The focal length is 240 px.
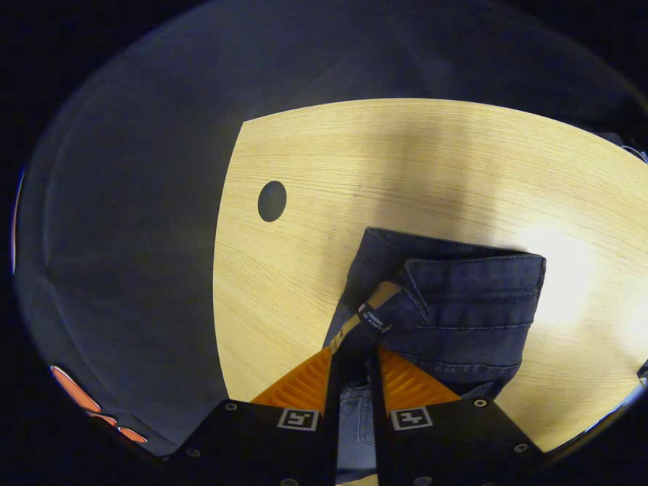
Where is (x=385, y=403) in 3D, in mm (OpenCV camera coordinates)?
(22, 73, 68)

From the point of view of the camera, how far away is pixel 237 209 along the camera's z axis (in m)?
0.331

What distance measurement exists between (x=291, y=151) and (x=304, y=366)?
10.32 inches

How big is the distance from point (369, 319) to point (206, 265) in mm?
347

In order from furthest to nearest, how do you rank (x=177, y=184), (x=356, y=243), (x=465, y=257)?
(x=177, y=184), (x=356, y=243), (x=465, y=257)

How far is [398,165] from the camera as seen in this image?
0.188m

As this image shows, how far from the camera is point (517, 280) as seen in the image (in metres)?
0.116

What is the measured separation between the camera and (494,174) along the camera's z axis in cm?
13.9

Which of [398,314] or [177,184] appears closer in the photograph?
[398,314]

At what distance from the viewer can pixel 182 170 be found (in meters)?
0.288

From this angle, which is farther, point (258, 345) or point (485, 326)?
point (258, 345)

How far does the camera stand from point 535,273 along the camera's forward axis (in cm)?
10.9

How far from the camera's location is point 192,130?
275mm

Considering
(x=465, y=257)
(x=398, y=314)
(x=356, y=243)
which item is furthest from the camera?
(x=356, y=243)

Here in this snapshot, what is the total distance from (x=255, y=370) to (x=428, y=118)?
45.7 cm

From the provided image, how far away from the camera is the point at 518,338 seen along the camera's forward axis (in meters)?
0.109

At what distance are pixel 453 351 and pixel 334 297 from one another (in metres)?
0.128

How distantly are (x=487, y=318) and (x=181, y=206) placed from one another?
0.403 meters

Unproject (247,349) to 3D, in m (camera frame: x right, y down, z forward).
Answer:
(-0.132, 0.197, 0.329)

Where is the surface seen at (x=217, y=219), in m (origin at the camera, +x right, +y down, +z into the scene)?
(-0.186, -0.046, 0.371)

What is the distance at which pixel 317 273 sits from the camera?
0.238m

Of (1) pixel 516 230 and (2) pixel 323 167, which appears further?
(2) pixel 323 167

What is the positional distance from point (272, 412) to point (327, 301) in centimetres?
17.2
